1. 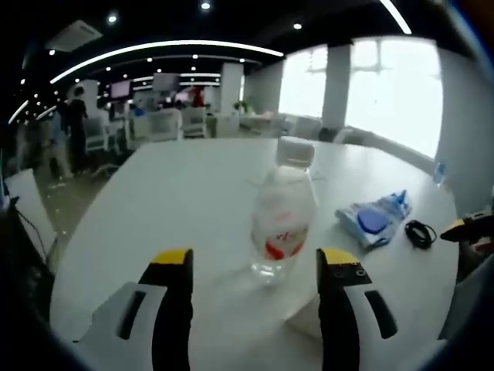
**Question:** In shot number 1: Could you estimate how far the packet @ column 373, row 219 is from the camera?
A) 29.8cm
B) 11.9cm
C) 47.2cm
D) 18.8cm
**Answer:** A)

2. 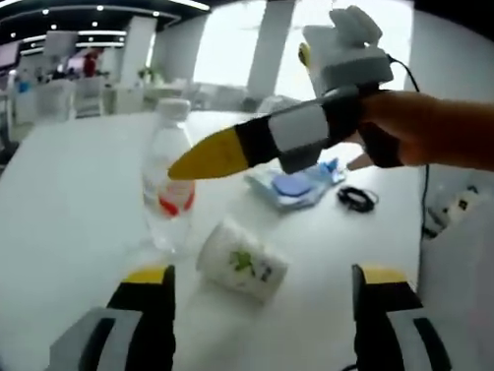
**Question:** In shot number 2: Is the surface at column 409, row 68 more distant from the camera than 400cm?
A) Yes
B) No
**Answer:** B)

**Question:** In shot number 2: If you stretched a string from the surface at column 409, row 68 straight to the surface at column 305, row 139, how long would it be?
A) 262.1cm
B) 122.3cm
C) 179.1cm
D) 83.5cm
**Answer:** A)

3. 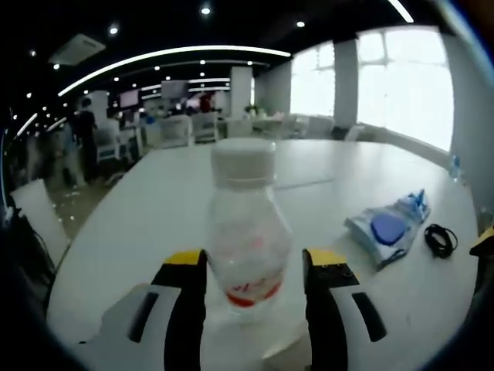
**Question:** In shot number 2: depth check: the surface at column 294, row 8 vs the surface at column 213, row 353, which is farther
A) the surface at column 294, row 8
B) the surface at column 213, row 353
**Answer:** A)

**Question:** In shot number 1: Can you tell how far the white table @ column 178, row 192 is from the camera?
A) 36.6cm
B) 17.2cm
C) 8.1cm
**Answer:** A)

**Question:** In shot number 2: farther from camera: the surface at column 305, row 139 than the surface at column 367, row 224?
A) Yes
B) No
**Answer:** B)

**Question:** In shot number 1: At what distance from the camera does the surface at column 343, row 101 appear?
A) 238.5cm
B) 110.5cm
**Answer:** A)

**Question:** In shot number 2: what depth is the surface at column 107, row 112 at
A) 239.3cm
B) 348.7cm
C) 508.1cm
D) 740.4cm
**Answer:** A)

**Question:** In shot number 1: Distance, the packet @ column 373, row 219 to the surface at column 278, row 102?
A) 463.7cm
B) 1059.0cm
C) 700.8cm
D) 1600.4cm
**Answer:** A)

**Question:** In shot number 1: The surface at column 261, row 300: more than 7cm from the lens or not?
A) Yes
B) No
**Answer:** A)

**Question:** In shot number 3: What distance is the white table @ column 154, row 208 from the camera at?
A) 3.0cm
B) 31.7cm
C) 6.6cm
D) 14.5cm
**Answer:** B)

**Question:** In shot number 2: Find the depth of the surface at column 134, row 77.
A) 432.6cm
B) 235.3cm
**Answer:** A)

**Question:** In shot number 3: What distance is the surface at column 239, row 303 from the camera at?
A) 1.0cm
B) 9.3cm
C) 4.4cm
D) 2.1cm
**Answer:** B)

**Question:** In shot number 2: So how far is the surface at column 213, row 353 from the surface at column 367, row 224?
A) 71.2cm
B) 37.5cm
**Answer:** B)

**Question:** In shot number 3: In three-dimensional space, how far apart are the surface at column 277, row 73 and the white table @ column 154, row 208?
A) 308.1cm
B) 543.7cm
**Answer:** B)

